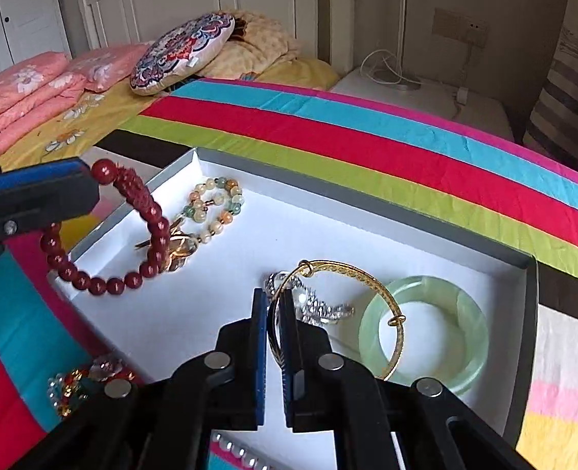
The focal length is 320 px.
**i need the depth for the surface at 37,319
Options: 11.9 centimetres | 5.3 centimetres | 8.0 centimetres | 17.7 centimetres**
17.7 centimetres

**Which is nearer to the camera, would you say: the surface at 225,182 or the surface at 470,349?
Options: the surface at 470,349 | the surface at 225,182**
the surface at 470,349

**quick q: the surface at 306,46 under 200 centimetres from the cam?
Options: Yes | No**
Yes

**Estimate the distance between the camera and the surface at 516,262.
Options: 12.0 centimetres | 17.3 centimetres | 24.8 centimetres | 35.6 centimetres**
17.3 centimetres

